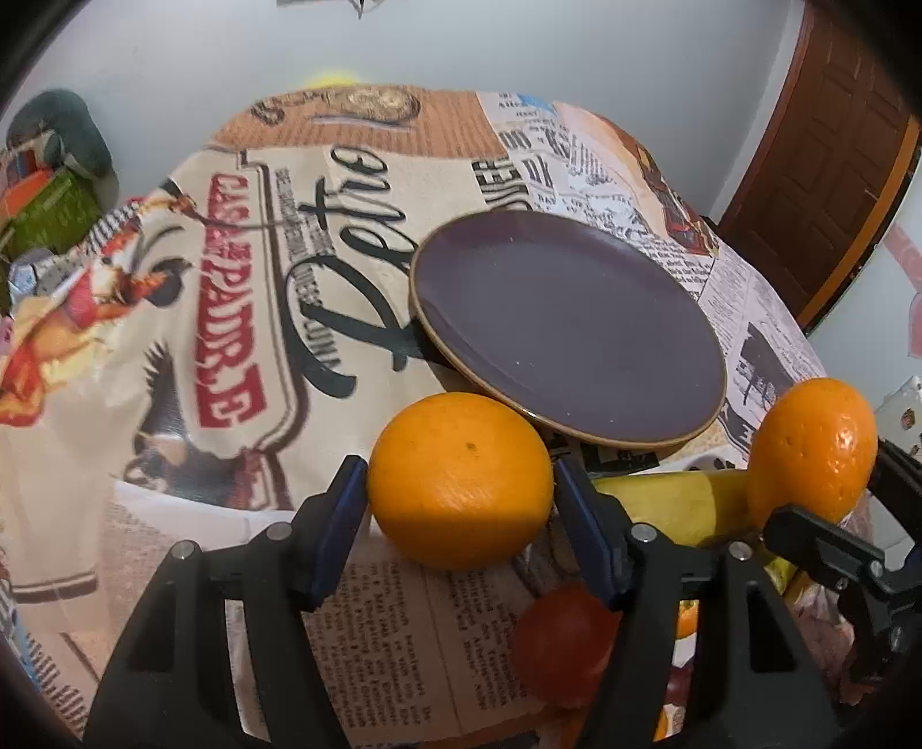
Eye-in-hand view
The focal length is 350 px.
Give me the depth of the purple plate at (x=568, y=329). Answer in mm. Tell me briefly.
It's roughly 193 mm from the lens.
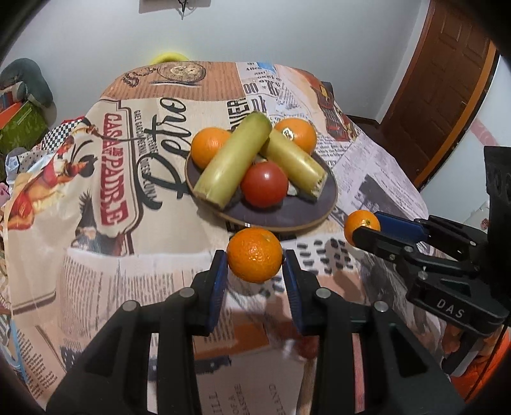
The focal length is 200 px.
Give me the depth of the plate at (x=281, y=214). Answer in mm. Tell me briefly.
It's roughly 212 mm from the lens.
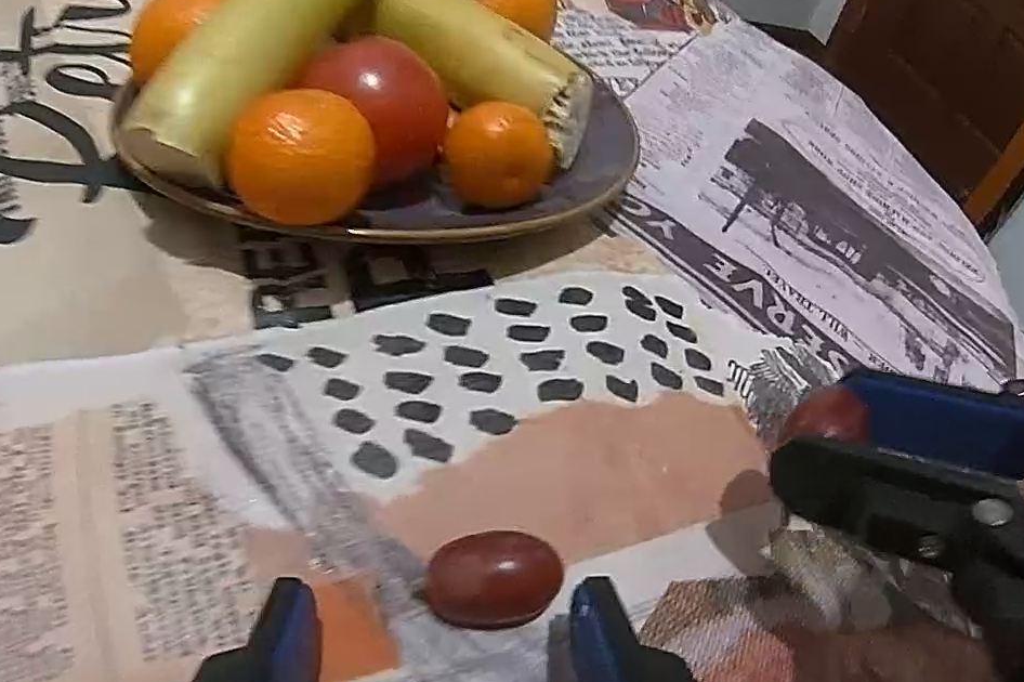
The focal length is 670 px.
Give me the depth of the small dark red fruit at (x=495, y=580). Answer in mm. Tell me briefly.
It's roughly 130 mm from the lens.
